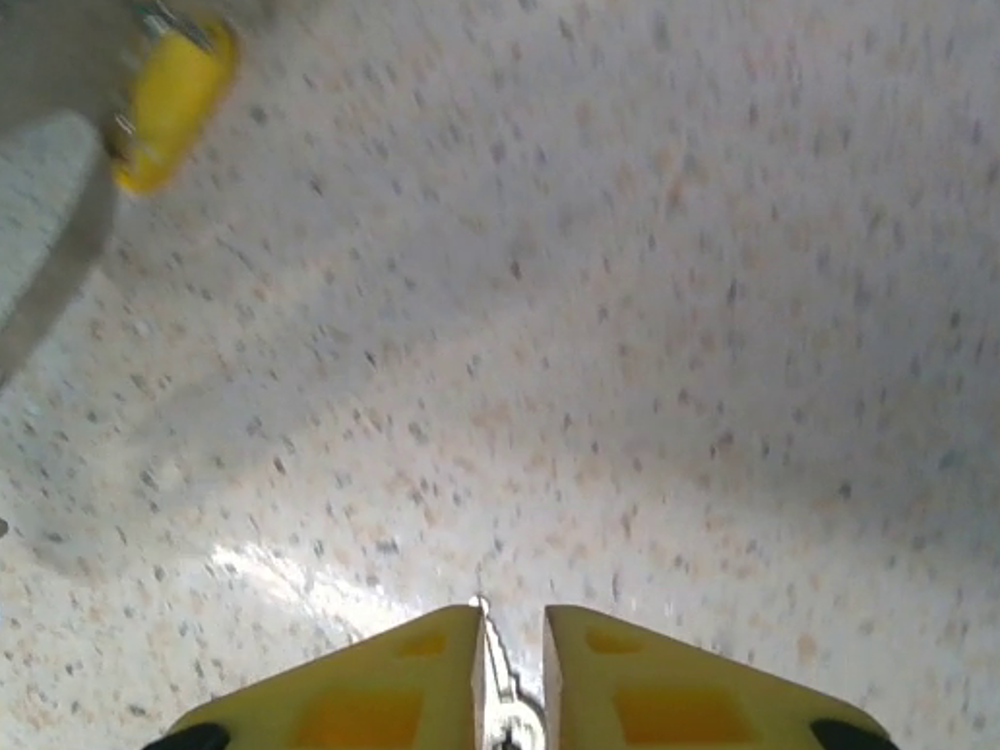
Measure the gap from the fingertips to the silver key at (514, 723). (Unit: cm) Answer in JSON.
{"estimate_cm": 9.3}
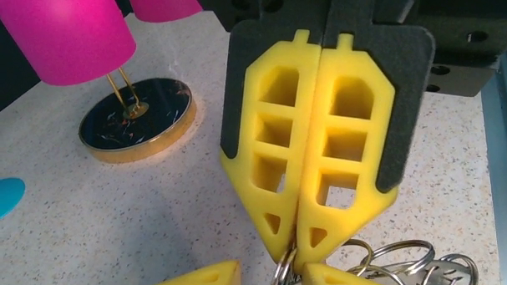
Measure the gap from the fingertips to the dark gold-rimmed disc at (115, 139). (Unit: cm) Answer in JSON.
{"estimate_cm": 36.2}
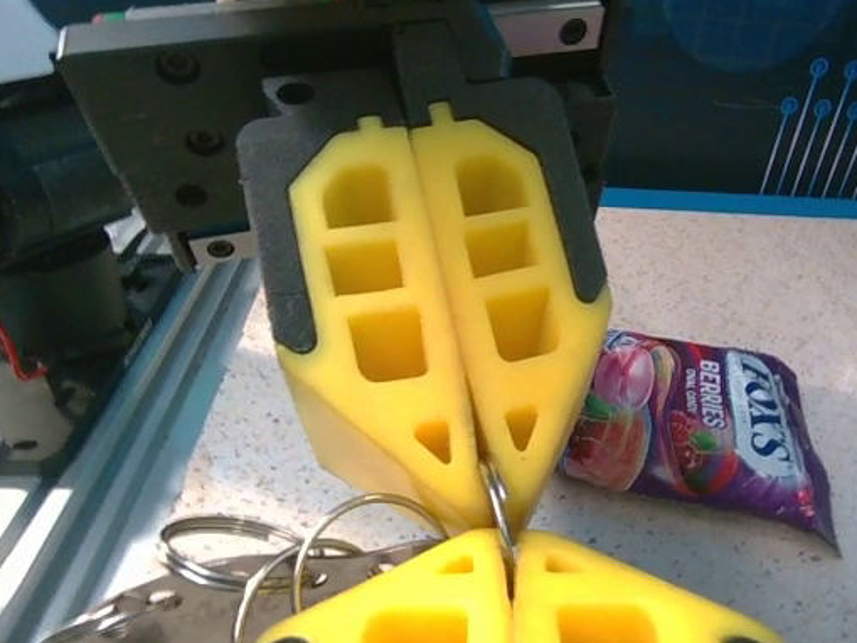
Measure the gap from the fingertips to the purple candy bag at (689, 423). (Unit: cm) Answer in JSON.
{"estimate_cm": 25.7}
